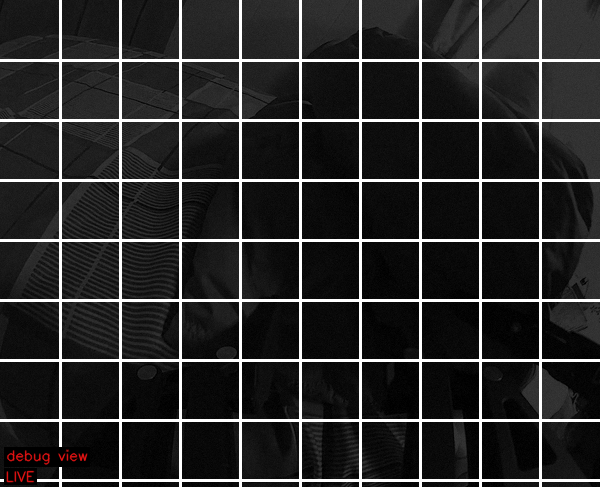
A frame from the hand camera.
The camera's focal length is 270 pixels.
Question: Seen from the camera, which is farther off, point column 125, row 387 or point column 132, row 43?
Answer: point column 132, row 43

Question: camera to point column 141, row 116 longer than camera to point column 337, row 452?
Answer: yes

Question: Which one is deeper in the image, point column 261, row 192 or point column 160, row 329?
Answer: point column 261, row 192

